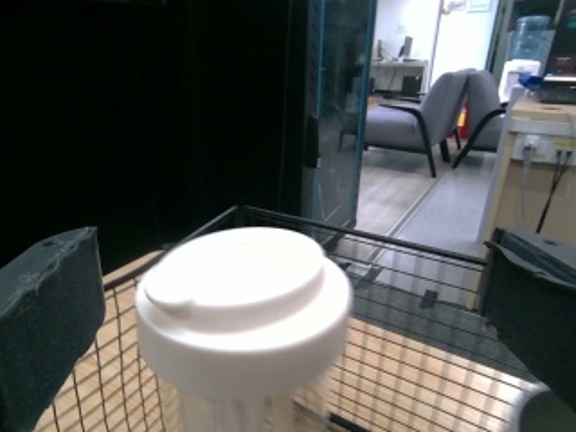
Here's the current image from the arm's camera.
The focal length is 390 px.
(1) Ranking the surface at (184,143) and the cup @ (245,312) by distance from the camera, which comes out farther? Answer in a sentence.
Solution: The surface at (184,143) is the farther one.
(2) Compute the depth of the surface at (396,157) in camera coordinates. [meters] Tell me briefly.
Solution: Estimated at 3.61 m.
(3) what depth is the surface at (375,220) at
[meters] Answer in a sentence.
Solution: It's about 2.29 m away.
(4) Please tell me whether the surface at (225,153) or the surface at (440,233) is farther from the camera. Answer in a sentence.
Solution: It's the surface at (440,233).
